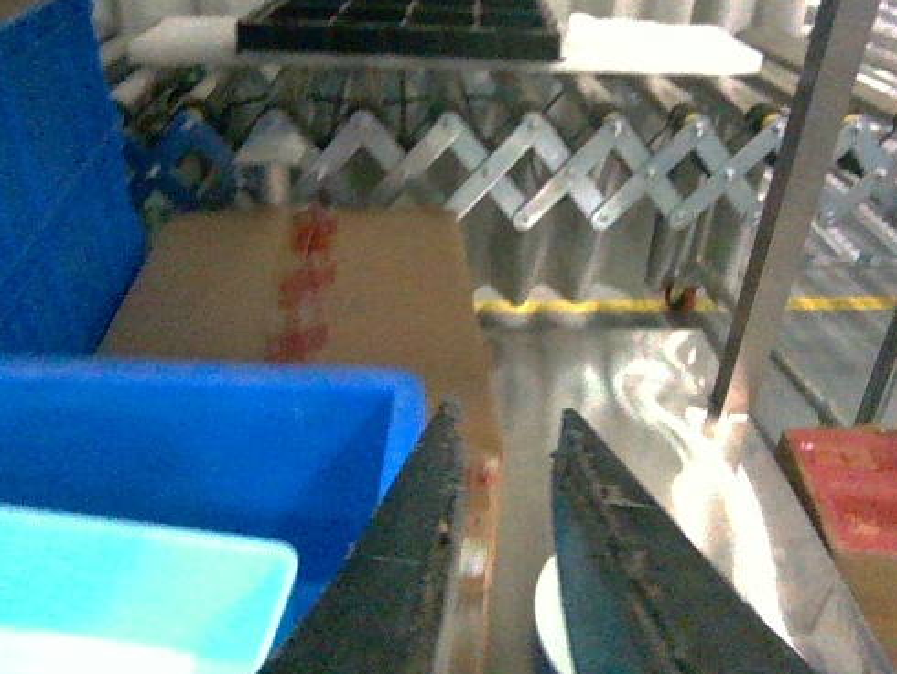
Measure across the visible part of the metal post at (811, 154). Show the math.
Physical size ≈ 5.1 cm
Endpoints: (781, 145), (832, 161)
Size in the image = √((832 - 781)² + (161 - 145)²) = 53 px
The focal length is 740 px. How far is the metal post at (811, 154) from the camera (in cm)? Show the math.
Distance = focal length · physical size / size in the image = 740 · 5.1 / 53 = 71.2 cm
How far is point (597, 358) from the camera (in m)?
1.01
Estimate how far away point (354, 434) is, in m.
0.43
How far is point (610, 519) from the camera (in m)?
0.08
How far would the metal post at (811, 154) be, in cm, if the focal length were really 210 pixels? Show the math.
Distance = focal length · physical size / size in the image = 210 · 5.1 / 53 = 20.2 cm
